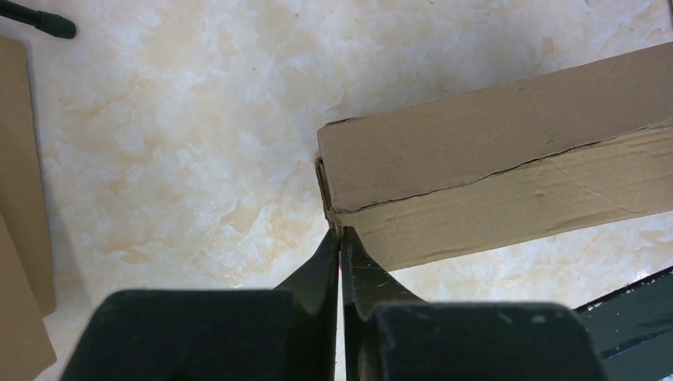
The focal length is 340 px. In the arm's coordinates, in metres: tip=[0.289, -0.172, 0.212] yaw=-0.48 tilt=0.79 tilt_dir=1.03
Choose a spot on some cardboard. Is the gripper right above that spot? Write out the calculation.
Cardboard: at (528, 159)
Going straight down, the gripper lands at: (331, 194)
Offset right in the picture ≈ 0.090 m
Offset up in the picture ≈ 0.033 m
Picture right, in the arm's axes = (cos(yaw), sin(yaw)) = (cos(-0.48), sin(-0.48)) = (0.887, -0.462)
Picture up, in the arm's axes = (-sin(yaw), cos(yaw)) = (0.462, 0.887)
Move = offset right · picture right + offset up · picture up = 0.090 · (0.887, -0.462) + 0.033 · (0.462, 0.887) = (0.095, -0.012) m
New position = tip + move = (0.289, -0.172) + (0.095, -0.012) = (0.384, -0.184) m
Length of the move = √(0.095² + (-0.012)²) = 0.096 m
Lined up (within 0.02 m)? 0.096 ≥ 0.02, so no
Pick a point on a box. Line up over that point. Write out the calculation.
Box: at (17, 270)
Going straight down, the gripper lands at: (331, 194)
Offset right in the picture ≈ -0.250 m
Offset up in the picture ≈ -0.053 m
Picture right, in the arm's axes = (cos(yaw), sin(yaw)) = (cos(-0.48), sin(-0.48)) = (0.887, -0.462)
Picture up, in the arm's axes = (-sin(yaw), cos(yaw)) = (0.462, 0.887)
Move = offset right · picture right + offset up · picture up = -0.250 · (0.887, -0.462) + (-0.053) · (0.462, 0.887) = (-0.246, 0.068) m
New position = tip + move = (0.289, -0.172) + (-0.246, 0.068) = (0.043, -0.104) m
Length of the move = √((-0.246)² + 0.068²) = 0.255 m
Lined up already (within 0.02 m)? 0.255 ≥ 0.02, so no
